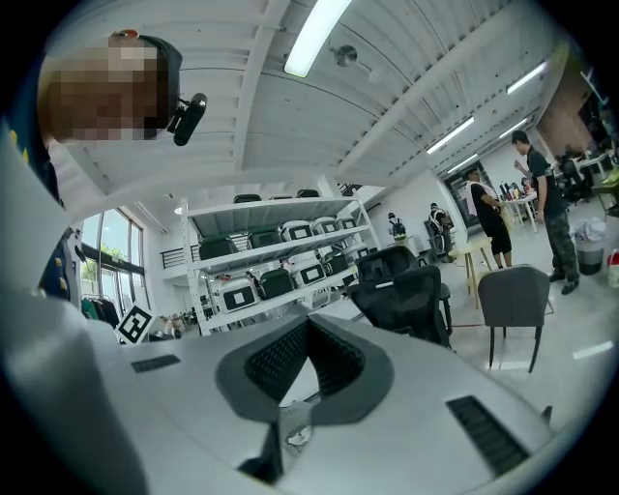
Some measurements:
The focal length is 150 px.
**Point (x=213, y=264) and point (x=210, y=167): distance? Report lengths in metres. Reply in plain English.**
A straight line from point (x=213, y=264) to point (x=210, y=167) would be 1.57 m long.

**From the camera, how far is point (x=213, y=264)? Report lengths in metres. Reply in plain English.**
Point (x=213, y=264) has a depth from the camera of 0.94 m.

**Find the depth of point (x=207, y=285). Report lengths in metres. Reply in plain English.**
The camera is separated from point (x=207, y=285) by 1.32 m.

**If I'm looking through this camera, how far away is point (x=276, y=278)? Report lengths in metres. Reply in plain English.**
Along the camera's viewing axis, point (x=276, y=278) is 1.31 m out.

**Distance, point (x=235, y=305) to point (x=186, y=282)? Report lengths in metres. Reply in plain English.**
The direct distance between point (x=235, y=305) and point (x=186, y=282) works out to 6.91 m.

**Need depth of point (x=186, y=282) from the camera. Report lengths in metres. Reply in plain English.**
The camera is separated from point (x=186, y=282) by 5.48 m.

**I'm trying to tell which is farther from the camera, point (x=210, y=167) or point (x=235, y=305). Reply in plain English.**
Between point (x=210, y=167) and point (x=235, y=305), the more distant from the lens is point (x=210, y=167).

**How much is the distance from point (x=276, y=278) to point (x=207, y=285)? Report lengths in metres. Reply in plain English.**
The vector from point (x=276, y=278) to point (x=207, y=285) has a length of 0.77 m.

